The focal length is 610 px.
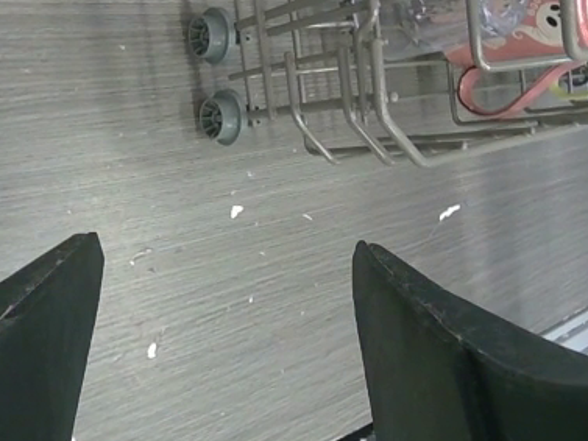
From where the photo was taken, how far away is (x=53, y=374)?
0.360 ft

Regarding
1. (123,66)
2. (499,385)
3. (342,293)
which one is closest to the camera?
(499,385)

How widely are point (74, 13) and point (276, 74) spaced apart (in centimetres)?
14.4

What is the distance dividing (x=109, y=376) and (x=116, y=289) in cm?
5.2

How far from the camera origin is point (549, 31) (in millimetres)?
422

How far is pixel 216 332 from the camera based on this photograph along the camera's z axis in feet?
1.340

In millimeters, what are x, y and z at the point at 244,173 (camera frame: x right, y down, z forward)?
(-35, -32, 418)

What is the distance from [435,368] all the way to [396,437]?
0.028 metres

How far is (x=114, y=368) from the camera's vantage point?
1.189ft

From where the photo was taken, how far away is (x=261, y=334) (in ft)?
1.421

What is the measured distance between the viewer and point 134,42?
0.360 m

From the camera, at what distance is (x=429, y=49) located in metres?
0.420

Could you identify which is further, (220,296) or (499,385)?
(220,296)

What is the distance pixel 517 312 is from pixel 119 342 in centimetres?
44.3

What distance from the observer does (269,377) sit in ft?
1.443

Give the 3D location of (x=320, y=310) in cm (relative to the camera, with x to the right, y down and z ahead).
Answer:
(1.9, 6.8, 46.9)

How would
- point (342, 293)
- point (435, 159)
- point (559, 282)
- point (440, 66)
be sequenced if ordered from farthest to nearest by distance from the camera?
point (559, 282), point (440, 66), point (342, 293), point (435, 159)

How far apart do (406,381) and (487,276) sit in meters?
0.528

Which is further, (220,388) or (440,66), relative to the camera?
(440,66)

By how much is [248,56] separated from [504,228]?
341mm

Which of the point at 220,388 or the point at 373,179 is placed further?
the point at 373,179

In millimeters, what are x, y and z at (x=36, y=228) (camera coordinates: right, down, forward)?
(-143, 5, 327)

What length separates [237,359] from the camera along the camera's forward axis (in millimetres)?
421
